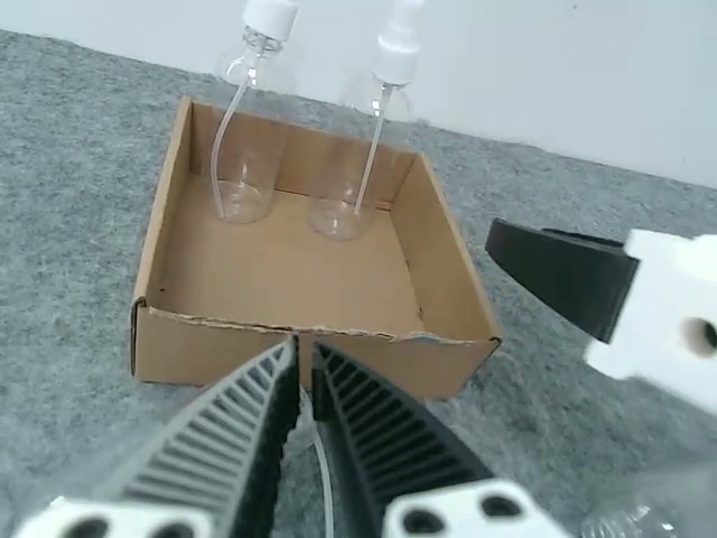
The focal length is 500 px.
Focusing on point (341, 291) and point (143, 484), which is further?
point (341, 291)

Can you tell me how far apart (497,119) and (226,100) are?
0.369m

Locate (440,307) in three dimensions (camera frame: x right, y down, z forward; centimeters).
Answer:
(5.5, 2.3, 33.1)

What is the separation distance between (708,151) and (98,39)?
2.348 ft

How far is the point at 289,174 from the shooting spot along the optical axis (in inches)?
15.60

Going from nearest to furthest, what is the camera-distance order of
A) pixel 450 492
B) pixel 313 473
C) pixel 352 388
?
pixel 450 492, pixel 352 388, pixel 313 473

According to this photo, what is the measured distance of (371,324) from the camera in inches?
13.31

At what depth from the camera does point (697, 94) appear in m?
0.582

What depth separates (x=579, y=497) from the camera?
0.914ft

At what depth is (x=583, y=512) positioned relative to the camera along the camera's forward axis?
273 mm

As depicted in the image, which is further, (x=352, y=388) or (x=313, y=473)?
(x=313, y=473)

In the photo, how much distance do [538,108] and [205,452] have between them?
591 mm

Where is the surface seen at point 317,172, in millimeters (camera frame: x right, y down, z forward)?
(-31, -79, 392)

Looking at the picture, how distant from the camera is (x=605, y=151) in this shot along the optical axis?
0.633 metres

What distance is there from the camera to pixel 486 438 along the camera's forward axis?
28.8cm

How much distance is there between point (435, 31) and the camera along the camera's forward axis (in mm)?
507

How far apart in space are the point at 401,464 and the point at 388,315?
0.857 ft

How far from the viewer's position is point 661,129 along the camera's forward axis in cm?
61.5

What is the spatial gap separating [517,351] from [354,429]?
27.2cm

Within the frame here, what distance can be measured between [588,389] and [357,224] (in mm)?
200

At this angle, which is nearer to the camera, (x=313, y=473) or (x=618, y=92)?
(x=313, y=473)

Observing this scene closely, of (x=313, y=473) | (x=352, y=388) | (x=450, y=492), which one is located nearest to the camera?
(x=450, y=492)

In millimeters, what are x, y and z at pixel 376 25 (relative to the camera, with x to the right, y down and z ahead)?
(20, -251, 513)
